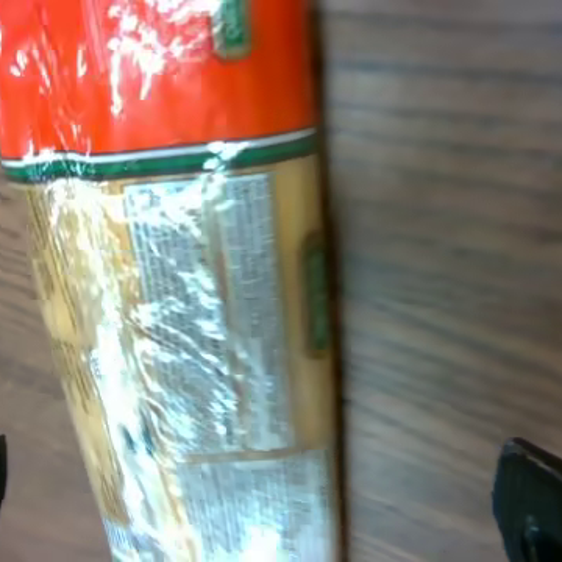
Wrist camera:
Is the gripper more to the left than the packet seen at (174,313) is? no
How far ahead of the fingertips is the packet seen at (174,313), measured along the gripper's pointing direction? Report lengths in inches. 1.5 inches
